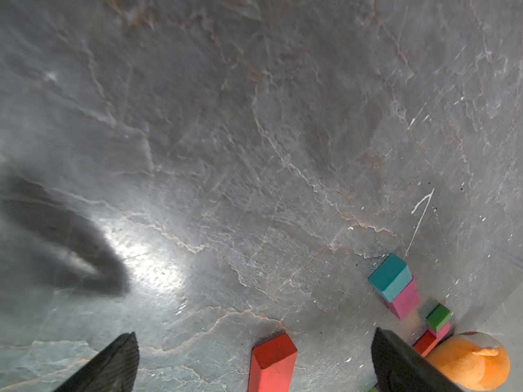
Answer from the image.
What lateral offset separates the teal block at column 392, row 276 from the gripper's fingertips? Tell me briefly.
Probably 10.9 centimeters right.
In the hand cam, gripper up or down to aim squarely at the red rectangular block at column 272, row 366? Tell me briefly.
Down, as the camera sees it.
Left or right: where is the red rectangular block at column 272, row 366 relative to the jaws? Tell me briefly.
Right, judging by the image.
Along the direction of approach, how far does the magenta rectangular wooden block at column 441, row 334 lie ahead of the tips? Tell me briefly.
Still 19.8 centimeters.
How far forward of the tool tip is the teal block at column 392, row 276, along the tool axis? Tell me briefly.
Something like 9.0 centimeters.
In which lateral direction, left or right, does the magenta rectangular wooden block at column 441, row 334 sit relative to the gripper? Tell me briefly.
Right, as far as I can tell.
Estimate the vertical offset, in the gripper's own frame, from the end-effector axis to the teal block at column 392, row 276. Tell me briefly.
You'd move 4.5 centimeters down.
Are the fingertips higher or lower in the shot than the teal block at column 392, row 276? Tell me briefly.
The fingertips are lower in the shot.
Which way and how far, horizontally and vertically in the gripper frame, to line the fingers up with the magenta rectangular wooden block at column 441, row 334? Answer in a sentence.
It's 28.9 centimeters right and 24.7 centimeters down in the gripper's frame.
